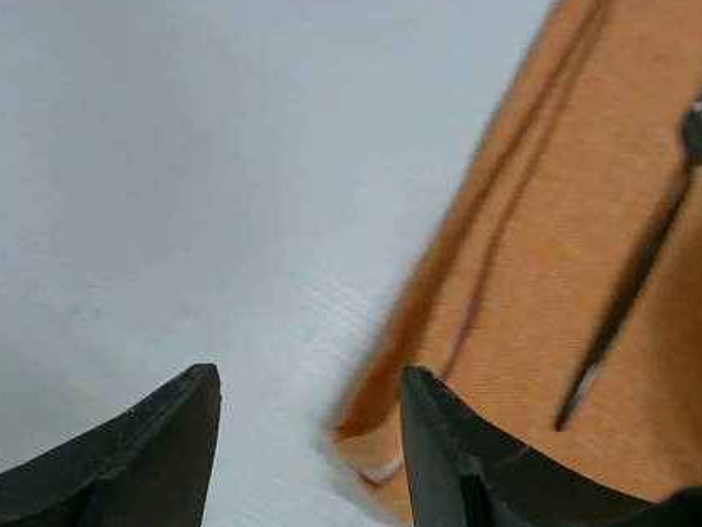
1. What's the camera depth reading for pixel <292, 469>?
25.5 centimetres.
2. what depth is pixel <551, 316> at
29.0 centimetres.
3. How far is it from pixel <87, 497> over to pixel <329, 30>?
25.3 centimetres.
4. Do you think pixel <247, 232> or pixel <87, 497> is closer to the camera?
Pixel <87, 497>.
